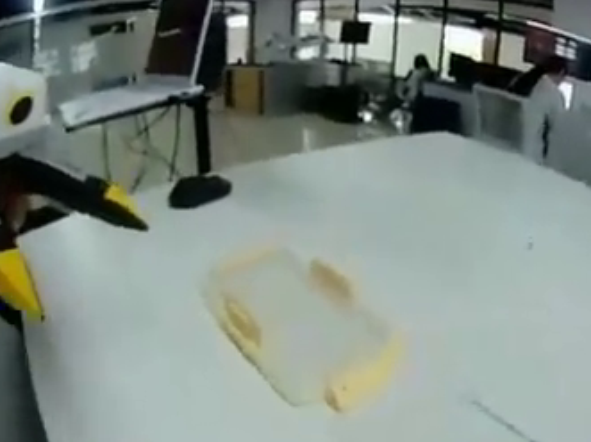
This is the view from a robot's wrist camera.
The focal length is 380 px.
please estimate depth for the point at 208,163
No need to be exact.

About 37 inches.

please estimate depth for the point at 400,8
No need to be exact.

About 192 inches.

please estimate depth for the point at 88,184
No need to be exact.

About 10 inches.

please estimate depth for the point at 270,27
No need to be exact.

About 214 inches.

please estimate depth for the point at 334,136
No need to be exact.

About 158 inches.

